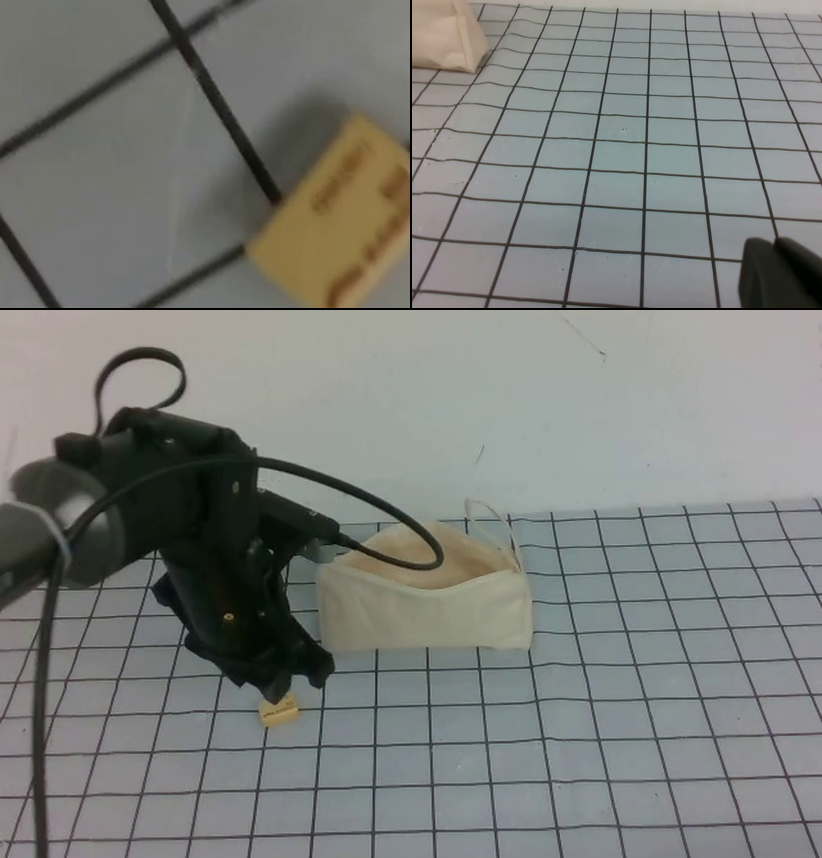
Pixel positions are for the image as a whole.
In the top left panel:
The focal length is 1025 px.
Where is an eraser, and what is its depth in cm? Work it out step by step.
Location: (348, 222)
Endpoints: (286, 294), (406, 150)
Size in pixels = sqrt((406 - 286)^2 + (294 - 150)^2) = 187 px
True size ≈ 3.6 cm
Distance from the camera = focal length * true size / size in pixels = 1025 * 3.6 / 187 = 19.7 cm
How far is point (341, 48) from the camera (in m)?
0.201
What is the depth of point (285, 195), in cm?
21.2
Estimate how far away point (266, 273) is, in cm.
20.7
